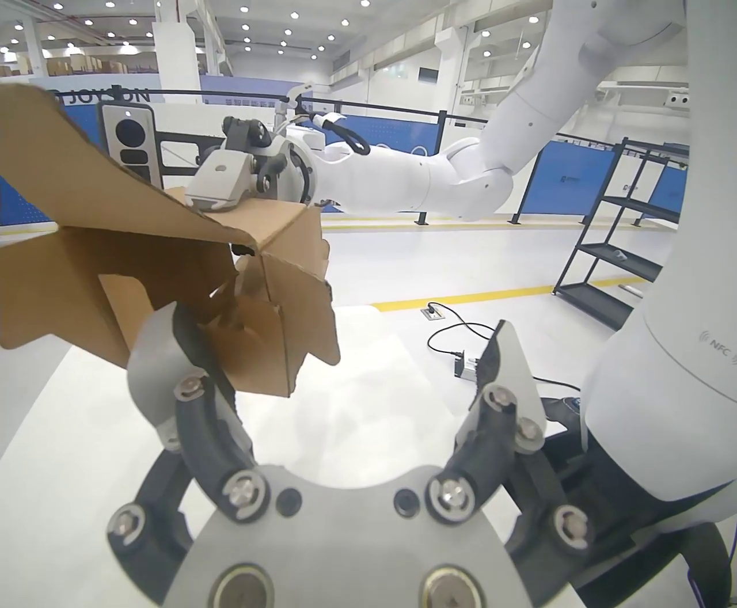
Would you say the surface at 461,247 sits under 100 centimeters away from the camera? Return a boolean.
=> False
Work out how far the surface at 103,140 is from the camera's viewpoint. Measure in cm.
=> 17.2 centimeters
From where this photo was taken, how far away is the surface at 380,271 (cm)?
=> 221.7 centimeters
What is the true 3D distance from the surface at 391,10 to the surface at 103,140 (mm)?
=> 6402 millimeters
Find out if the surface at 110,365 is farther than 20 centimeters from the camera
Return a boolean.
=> True
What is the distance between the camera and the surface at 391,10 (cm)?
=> 425.5 centimeters
